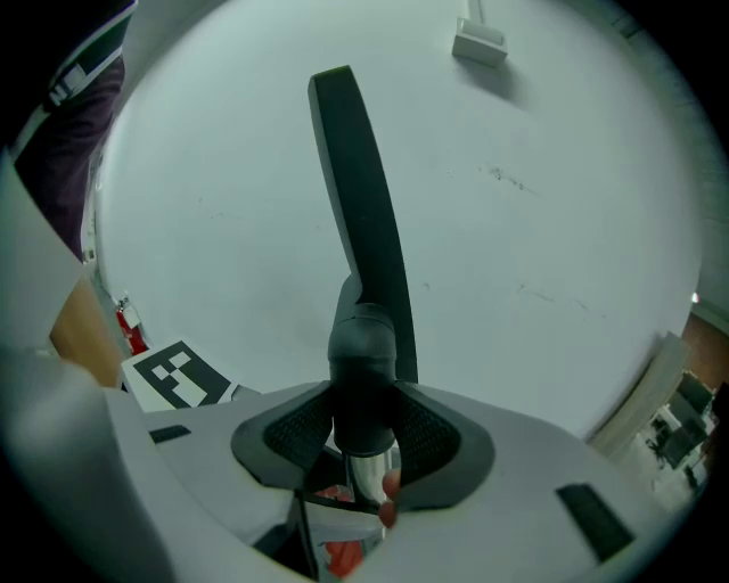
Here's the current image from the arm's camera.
pixel (301, 358) depth	36.1 centimetres
pixel (304, 336) depth	33.6 centimetres
Distance (pixel (304, 336), pixel (250, 187))	31.2 centimetres
pixel (301, 358) / pixel (420, 194) distance	39.1 centimetres
Euclidean pixel (435, 359)–pixel (269, 349)	37.3 centimetres
depth to pixel (420, 194)	21.5 centimetres
farther from lens, pixel (283, 147) or pixel (269, 349)	pixel (269, 349)
pixel (250, 187) depth value	25.7 centimetres
